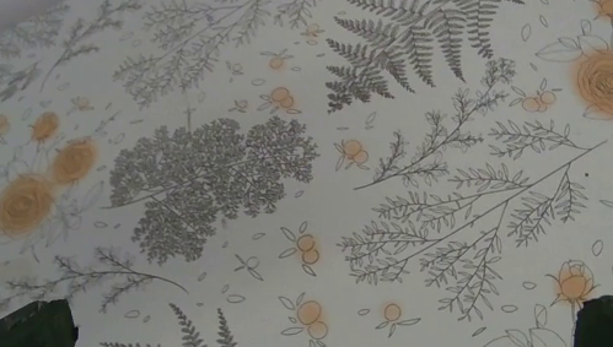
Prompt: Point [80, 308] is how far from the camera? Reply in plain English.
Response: Close to 306 mm.

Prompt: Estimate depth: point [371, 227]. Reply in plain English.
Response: Roughly 292 mm.

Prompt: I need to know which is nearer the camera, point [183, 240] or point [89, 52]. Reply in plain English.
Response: Closer: point [183, 240]

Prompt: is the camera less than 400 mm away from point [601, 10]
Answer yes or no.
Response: Yes

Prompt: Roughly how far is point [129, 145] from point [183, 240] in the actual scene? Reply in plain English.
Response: Approximately 77 mm.

